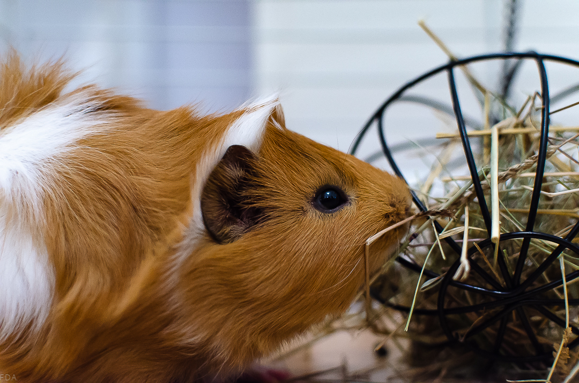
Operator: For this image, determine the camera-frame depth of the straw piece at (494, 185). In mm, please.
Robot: Around 171 mm
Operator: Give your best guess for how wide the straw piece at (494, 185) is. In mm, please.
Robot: Around 2 mm
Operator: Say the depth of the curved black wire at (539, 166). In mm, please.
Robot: Around 163 mm
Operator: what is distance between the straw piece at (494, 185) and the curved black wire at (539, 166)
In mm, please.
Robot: Around 15 mm
